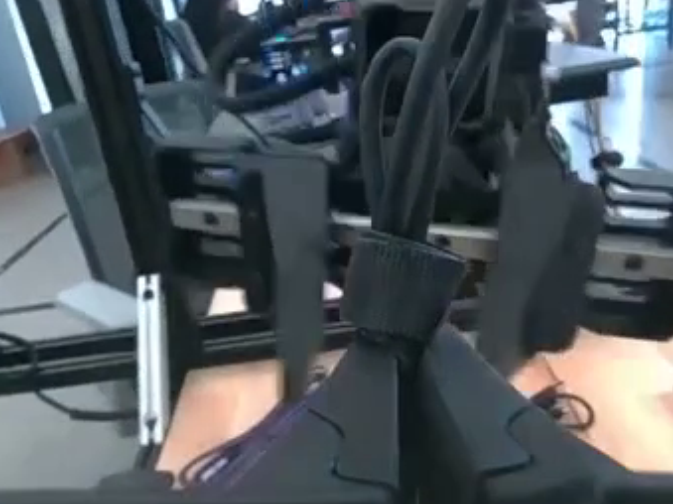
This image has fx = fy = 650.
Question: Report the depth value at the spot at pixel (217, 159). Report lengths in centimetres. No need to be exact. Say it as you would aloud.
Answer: Twenty-two centimetres

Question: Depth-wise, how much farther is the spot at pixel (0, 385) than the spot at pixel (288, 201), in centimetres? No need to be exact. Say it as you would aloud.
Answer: Forty-five centimetres

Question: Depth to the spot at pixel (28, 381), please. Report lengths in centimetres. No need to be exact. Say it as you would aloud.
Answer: Sixty-five centimetres

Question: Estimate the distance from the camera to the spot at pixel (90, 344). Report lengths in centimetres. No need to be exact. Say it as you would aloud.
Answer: Sixty-eight centimetres

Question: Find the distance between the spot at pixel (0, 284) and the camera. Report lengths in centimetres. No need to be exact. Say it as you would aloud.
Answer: Three hundred twenty-eight centimetres

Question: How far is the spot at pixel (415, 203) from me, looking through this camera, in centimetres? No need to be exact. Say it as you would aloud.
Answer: Ten centimetres

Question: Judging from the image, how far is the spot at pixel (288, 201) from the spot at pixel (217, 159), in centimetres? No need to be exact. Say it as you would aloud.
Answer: Four centimetres

